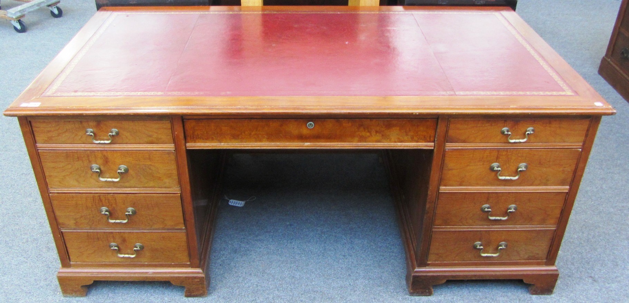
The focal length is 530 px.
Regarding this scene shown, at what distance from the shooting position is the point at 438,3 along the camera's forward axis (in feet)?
6.45

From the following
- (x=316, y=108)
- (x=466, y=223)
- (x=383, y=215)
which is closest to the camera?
(x=316, y=108)

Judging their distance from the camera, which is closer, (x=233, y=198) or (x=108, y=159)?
(x=108, y=159)

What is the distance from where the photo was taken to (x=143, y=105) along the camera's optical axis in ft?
4.26

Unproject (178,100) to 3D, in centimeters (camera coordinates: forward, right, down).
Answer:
(131, -34, -13)

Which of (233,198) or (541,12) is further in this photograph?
(541,12)

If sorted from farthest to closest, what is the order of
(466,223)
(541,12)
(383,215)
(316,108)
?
(541,12), (383,215), (466,223), (316,108)

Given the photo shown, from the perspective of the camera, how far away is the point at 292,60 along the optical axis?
5.04ft

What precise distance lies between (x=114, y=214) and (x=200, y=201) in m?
0.26

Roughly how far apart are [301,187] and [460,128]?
0.91 metres

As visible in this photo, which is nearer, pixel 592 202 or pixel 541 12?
pixel 592 202

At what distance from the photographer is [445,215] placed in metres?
1.52

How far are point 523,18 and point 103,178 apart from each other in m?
3.17

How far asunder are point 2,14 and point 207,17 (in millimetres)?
2190

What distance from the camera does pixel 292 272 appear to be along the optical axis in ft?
5.68

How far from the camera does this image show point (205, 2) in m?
1.94

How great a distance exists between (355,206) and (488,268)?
0.58m

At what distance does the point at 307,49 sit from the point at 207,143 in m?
0.46

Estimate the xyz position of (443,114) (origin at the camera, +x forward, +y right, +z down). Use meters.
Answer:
(1.32, 0.32, -0.09)

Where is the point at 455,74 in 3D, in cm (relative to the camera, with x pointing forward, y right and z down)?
(147, 39, -21)

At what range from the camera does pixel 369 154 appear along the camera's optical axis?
92.4 inches

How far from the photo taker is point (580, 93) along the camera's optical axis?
139cm

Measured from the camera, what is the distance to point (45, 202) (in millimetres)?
1464
